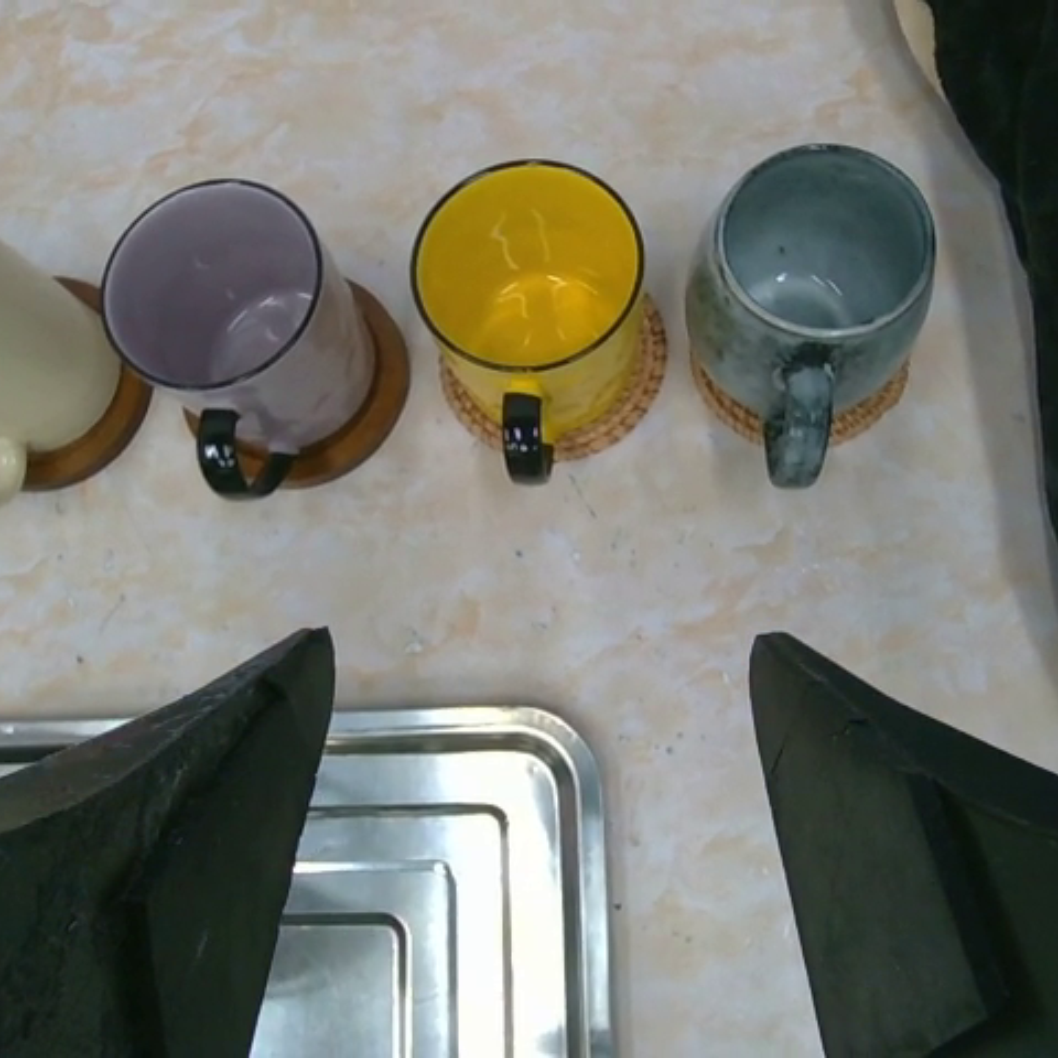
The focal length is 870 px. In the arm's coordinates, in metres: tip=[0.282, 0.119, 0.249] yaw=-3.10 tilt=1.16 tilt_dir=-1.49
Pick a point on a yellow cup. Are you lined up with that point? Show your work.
Yellow cup: at (527, 254)
Spot straight below the gripper: (602, 734)
Gap right in the picture ≈ -0.028 m
Gap up in the picture ≈ 0.202 m
Picture right, in the arm's axes = (cos(yaw), sin(yaw)) = (cos(-3.10), sin(-3.10)) = (-0.999, -0.042)
Picture up, in the arm's axes = (-sin(yaw), cos(yaw)) = (0.042, -0.999)
Move = gap right × picture right + gap up × picture up = -0.028 × (-0.999, -0.042) + 0.202 × (0.042, -0.999) = (0.036, -0.201) m
New position = tip + move = (0.282, 0.119) + (0.036, -0.201) = (0.318, -0.082) m
Distance to move = √(0.036² + (-0.201)²) = 0.204 m
Lined up (within 0.02 m)? 0.204 ≥ 0.02, so no
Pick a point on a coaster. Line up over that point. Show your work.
Coaster: at (58, 468)
Spot straight below the gripper: (602, 734)
Gap right in the picture ≈ -0.256 m
Gap up in the picture ≈ 0.123 m
Picture right, in the arm's axes = (cos(yaw), sin(yaw)) = (cos(-3.10), sin(-3.10)) = (-0.999, -0.042)
Picture up, in the arm's axes = (-sin(yaw), cos(yaw)) = (0.042, -0.999)
Move = gap right × picture right + gap up × picture up = -0.256 × (-0.999, -0.042) + 0.123 × (0.042, -0.999) = (0.261, -0.112) m
New position = tip + move = (0.282, 0.119) + (0.261, -0.112) = (0.543, 0.007) m
Distance to move = √(0.261² + (-0.112)²) = 0.284 m
Lined up before moving (within 0.02 m)? 0.284 ≥ 0.02, so no
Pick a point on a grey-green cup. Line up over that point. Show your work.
Grey-green cup: at (816, 254)
Spot straight below the gripper: (602, 734)
Gap right in the picture ≈ 0.098 m
Gap up in the picture ≈ 0.202 m
Picture right, in the arm's axes = (cos(yaw), sin(yaw)) = (cos(-3.10), sin(-3.10)) = (-0.999, -0.042)
Picture up, in the arm's axes = (-sin(yaw), cos(yaw)) = (0.042, -0.999)
Move = gap right × picture right + gap up × picture up = 0.098 × (-0.999, -0.042) + 0.202 × (0.042, -0.999) = (-0.089, -0.206) m
New position = tip + move = (0.282, 0.119) + (-0.089, -0.206) = (0.193, -0.087) m
Distance to move = √((-0.089)² + (-0.206)²) = 0.224 m
Lined up before moving (within 0.02 m)? 0.224 ≥ 0.02, so no
